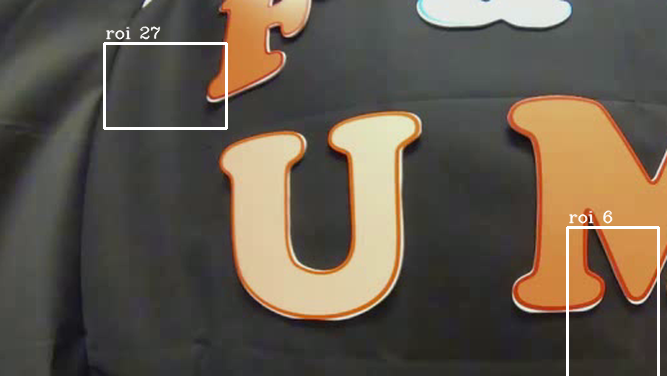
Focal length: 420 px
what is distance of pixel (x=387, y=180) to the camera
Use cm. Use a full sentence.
The distance from the camera to pixel (x=387, y=180) is 58.3 cm.
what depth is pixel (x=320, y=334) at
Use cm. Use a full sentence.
Looking through the camera, pixel (x=320, y=334) is about 58.3 cm away.
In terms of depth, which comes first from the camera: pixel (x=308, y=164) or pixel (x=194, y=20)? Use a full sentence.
Of the two, pixel (x=308, y=164) and pixel (x=194, y=20), the one nearest the camera is pixel (x=308, y=164).
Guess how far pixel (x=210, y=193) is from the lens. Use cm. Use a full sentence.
The z-distance from the camera to pixel (x=210, y=193) is 74.7 cm.
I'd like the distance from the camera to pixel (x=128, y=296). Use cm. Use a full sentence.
The estimated depth of pixel (x=128, y=296) from the camera is 67.3 cm.
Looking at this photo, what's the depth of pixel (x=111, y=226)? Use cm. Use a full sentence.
Pixel (x=111, y=226) sits 71.4 cm from the camera.
